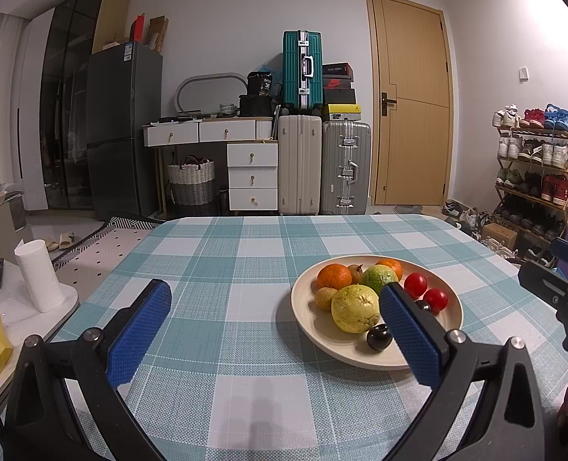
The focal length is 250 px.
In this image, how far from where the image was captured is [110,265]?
122.9 centimetres

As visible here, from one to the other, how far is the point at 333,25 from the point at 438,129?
155.8 cm

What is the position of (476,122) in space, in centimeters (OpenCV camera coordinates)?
(198.5, -104.0, 178.8)

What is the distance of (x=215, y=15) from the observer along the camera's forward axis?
1.708 metres

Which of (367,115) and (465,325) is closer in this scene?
(465,325)

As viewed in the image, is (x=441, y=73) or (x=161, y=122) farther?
(x=441, y=73)

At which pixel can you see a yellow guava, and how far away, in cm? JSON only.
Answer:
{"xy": [354, 308], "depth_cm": 22.3}

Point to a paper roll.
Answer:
(38,275)

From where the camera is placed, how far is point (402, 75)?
1.987 meters

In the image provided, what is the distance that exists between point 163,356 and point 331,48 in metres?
2.590

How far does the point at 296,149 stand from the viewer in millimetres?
1790

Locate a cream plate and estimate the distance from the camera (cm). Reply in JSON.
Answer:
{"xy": [449, 322], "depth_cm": 22.7}

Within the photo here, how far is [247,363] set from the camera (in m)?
0.209

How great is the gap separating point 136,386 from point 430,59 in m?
3.158

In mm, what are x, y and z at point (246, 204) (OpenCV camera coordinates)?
(-294, -203, 1959)

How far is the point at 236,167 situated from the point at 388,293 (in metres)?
1.866

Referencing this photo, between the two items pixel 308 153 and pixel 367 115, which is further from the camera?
pixel 367 115

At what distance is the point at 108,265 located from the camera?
123.0 centimetres

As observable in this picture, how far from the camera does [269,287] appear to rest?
13.06 inches

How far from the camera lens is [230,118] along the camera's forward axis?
1.741 meters
